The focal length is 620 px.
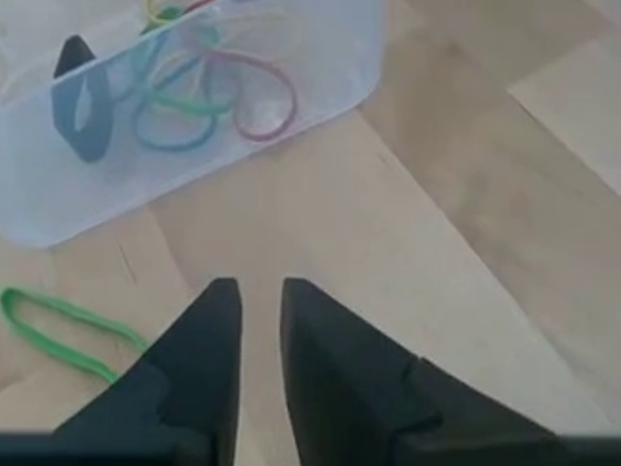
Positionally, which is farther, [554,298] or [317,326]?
[554,298]

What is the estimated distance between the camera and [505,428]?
6.6cm

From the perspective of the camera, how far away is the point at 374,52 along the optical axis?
24.2 cm

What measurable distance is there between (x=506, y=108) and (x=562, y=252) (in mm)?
61

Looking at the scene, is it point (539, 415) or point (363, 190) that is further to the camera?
point (363, 190)

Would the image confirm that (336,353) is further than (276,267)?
No

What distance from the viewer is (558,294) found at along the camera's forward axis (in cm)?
20.7

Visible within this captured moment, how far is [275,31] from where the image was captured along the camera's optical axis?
0.676ft

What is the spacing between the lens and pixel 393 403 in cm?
6.8

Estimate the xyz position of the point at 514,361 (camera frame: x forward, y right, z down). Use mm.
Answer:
(200, 59, 38)

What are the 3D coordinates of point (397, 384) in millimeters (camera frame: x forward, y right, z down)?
(73, 9, 17)

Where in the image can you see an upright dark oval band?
(75, 102)

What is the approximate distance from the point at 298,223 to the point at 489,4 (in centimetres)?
12.4

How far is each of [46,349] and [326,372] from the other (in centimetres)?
18.2

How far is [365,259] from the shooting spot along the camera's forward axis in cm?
22.5

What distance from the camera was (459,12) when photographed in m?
0.272

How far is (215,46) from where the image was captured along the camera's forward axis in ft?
0.657

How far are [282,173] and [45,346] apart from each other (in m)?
0.115
